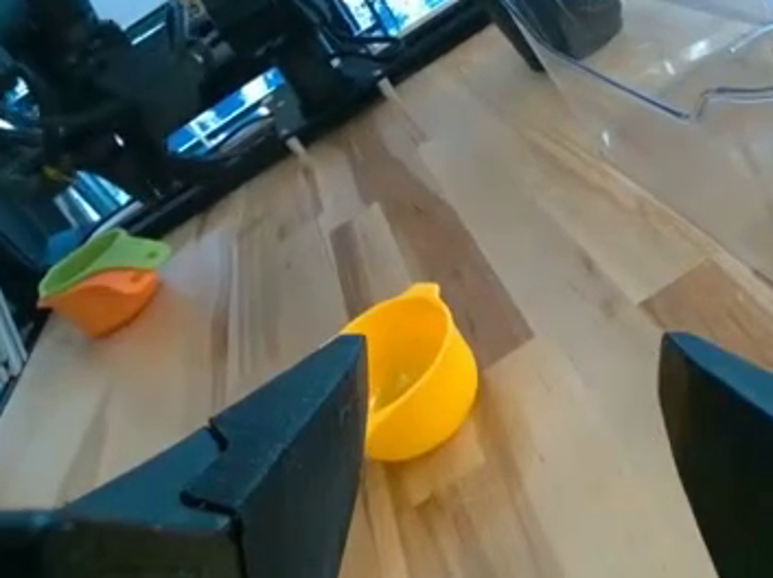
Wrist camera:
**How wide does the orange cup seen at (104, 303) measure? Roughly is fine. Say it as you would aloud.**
Two inches.

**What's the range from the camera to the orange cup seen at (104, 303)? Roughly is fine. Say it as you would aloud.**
Twenty-three inches.

